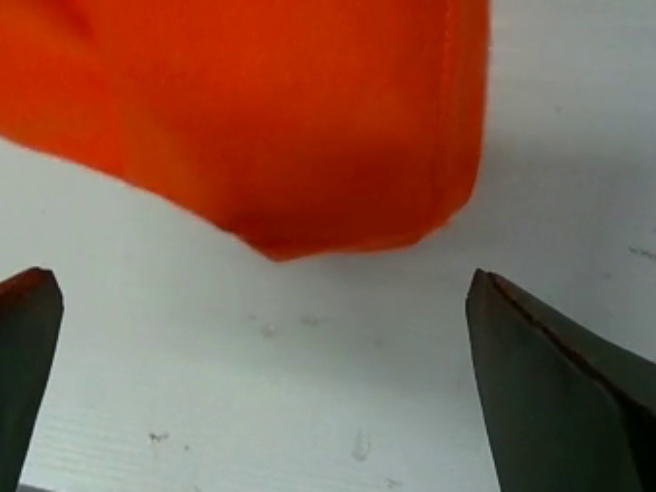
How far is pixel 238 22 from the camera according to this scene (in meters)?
0.188

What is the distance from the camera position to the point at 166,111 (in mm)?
202

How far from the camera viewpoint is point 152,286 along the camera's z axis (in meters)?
0.254

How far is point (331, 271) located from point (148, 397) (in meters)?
0.094

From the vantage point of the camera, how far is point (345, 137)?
0.638 feet

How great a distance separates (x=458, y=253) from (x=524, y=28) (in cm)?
6.6

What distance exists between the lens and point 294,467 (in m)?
0.277

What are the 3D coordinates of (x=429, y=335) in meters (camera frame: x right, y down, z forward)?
(0.031, 0.027, 0.236)

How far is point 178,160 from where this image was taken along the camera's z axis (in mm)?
207

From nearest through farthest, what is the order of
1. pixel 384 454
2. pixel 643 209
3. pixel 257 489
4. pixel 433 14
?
pixel 433 14 < pixel 643 209 < pixel 384 454 < pixel 257 489

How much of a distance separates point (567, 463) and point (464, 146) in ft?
0.370

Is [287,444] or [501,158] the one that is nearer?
[501,158]

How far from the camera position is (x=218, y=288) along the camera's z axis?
0.247 meters

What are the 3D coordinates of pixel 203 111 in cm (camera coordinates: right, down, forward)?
(-3.3, -3.5, 19.8)

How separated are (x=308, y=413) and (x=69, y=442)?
106 mm

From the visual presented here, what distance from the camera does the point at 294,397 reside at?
261mm

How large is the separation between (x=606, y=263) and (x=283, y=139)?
0.309 feet

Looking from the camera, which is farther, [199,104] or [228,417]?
[228,417]

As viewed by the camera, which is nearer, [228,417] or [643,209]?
[643,209]

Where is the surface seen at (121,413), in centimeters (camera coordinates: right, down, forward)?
(-7.8, 6.3, 28.7)

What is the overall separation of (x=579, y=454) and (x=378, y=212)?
0.376ft

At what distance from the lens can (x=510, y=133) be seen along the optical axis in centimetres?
20.0

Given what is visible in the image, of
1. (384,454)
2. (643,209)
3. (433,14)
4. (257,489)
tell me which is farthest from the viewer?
(257,489)
